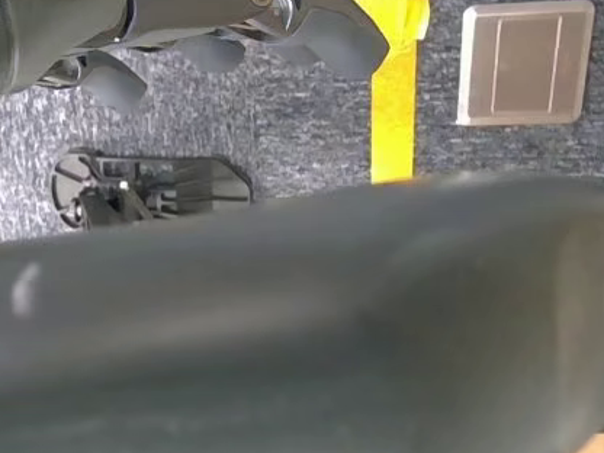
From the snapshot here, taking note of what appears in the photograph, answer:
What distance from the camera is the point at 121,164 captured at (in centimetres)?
67.0

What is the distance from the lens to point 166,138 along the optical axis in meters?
0.680

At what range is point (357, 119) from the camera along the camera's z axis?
66.1cm

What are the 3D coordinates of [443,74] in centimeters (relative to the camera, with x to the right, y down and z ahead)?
(13.7, -15.1, 64.8)

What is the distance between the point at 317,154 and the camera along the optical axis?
2.226 feet

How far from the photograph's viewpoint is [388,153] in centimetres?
67.5

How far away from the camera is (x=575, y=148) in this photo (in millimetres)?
671

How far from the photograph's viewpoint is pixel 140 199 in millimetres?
672

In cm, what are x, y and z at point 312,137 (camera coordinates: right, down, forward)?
(0.9, -9.4, 67.1)

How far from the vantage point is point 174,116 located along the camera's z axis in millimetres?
672

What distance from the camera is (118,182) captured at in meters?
0.670

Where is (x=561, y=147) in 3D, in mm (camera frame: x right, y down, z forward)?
(255, -80, 671)
